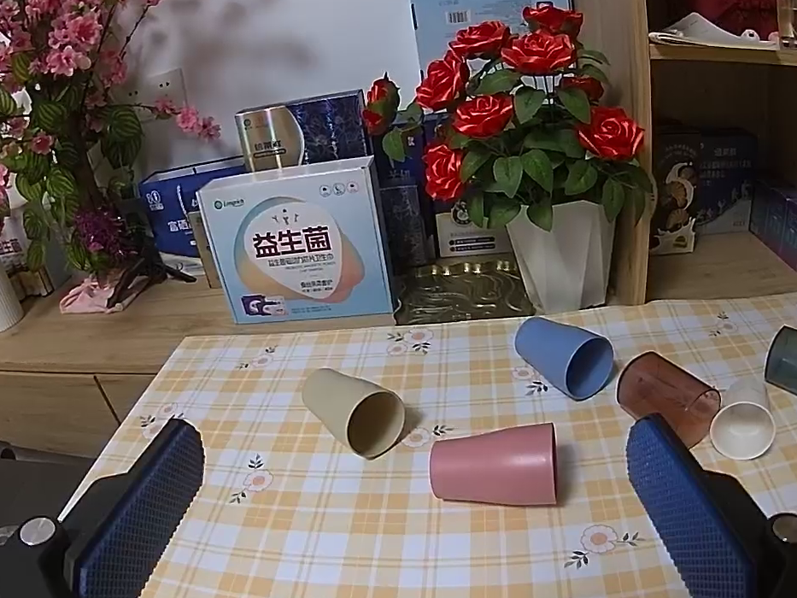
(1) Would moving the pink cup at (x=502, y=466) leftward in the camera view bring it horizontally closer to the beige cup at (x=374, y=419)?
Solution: yes
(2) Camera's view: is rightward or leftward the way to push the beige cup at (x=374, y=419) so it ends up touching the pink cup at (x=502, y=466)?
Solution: rightward
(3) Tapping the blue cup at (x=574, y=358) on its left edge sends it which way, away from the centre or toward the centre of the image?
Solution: away from the centre
